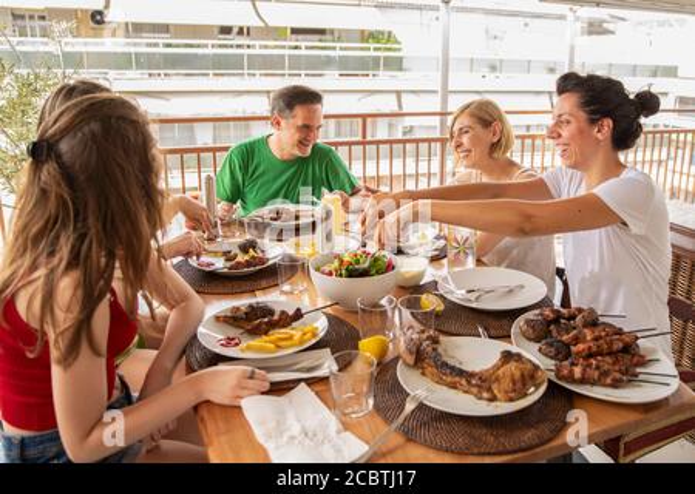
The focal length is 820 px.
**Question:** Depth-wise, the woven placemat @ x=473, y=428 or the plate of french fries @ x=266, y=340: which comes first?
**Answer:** The woven placemat.

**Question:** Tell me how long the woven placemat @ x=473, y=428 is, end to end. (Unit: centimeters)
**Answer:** 32.6 centimeters.

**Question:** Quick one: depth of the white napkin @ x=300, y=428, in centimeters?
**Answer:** 142.0 centimeters.

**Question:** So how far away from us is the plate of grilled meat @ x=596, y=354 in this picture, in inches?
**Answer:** 62.6 inches.

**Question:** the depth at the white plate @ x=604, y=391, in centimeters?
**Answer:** 150.3 centimeters.

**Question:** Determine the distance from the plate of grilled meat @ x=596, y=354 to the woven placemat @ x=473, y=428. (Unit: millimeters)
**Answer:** 334 millimeters.

